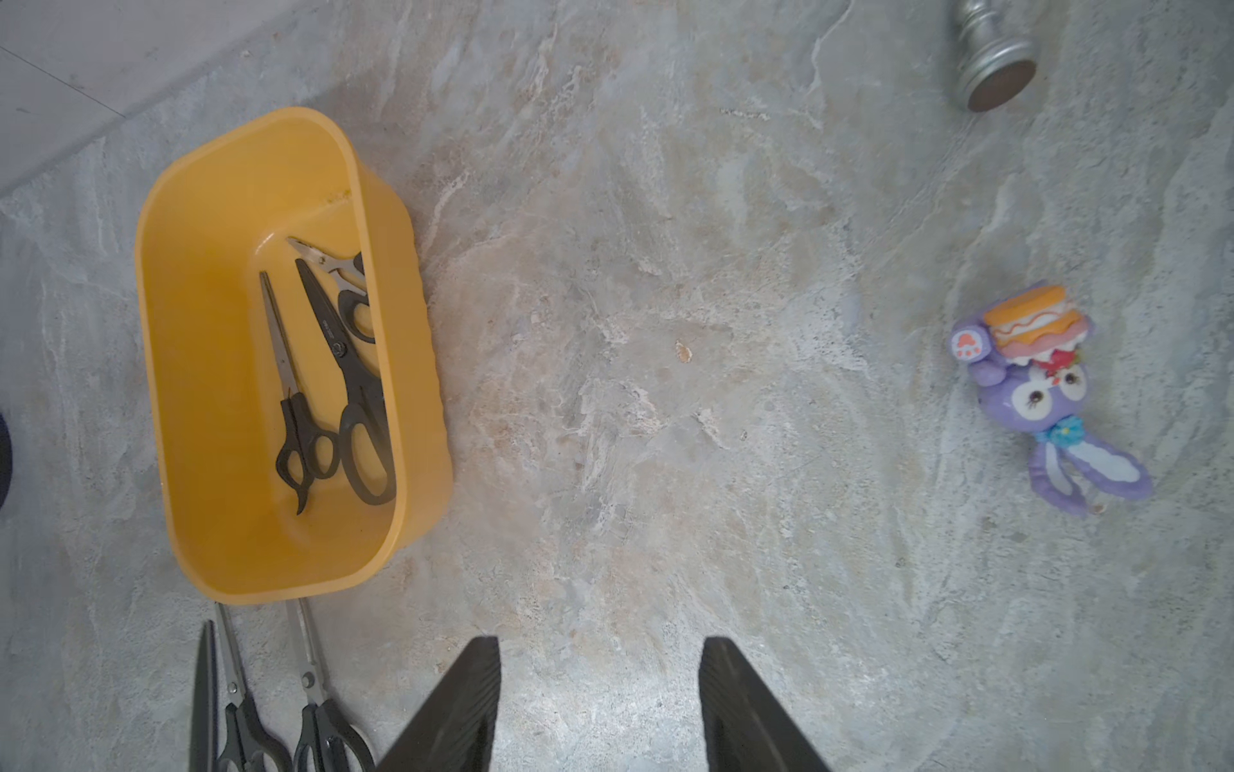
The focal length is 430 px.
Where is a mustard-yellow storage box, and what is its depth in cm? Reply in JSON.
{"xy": [200, 336], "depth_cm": 29.0}
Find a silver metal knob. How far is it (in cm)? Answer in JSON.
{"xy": [994, 65], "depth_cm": 19.1}
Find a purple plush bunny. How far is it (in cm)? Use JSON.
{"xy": [1042, 394], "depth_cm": 18.3}
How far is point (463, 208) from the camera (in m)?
0.286
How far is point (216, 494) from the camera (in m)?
0.279
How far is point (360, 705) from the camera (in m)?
0.300
